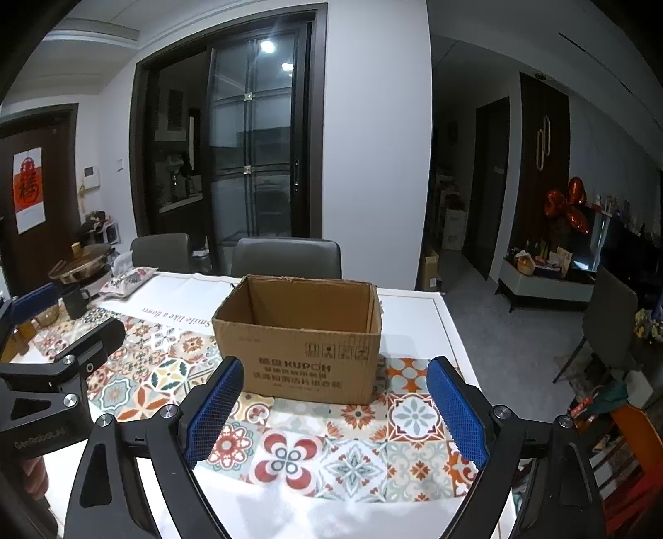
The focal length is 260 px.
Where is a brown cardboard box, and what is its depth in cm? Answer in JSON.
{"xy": [305, 339], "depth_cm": 31.6}
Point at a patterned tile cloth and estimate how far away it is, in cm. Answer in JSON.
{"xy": [390, 450], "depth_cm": 30.4}
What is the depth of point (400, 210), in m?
1.371
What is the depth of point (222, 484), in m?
0.237
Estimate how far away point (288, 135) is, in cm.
133.9
